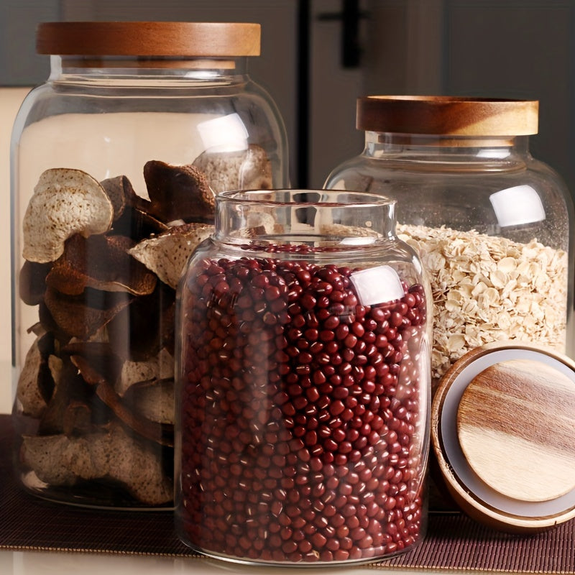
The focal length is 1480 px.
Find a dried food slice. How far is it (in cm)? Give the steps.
Pixel: (100, 462)
Edges: (22, 448), (172, 481)
Apparent size = √((172 - 22)² + (481 - 448)²) = 154 px
Physical size ≈ 7.6 cm
Depth = focal length · physical size / apparent size = 1480 · 7.6 / 154 = 73.0 cm
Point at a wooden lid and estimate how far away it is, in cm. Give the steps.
Pixel: (148, 39)
Edges: (36, 39), (258, 39)
Apparent size = 258 - 36 = 222 px
Physical size ≈ 10.7 cm
Depth = focal length · physical size / apparent size = 1480 · 10.7 / 222 = 71.3 cm
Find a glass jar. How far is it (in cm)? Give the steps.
Pixel: (120, 238)
Edges: (70, 500), (163, 22)
Apparent size = √((163 - 70)² + (500 - 22)²) = 487 px
Physical size ≈ 24.0 cm
Depth = focal length · physical size / apparent size = 1480 · 24.0 / 487 = 72.9 cm
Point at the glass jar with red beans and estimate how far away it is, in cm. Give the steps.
Pixel: (302, 382)
Edges: (302, 563), (305, 192)
Apparent size = √((305 - 302)² + (563 - 192)²) = 371 px
Physical size ≈ 16.7 cm
Depth = focal length · physical size / apparent size = 1480 · 16.7 / 371 = 66.6 cm
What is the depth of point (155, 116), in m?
0.726
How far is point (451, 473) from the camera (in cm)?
70.5
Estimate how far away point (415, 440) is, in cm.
68.7
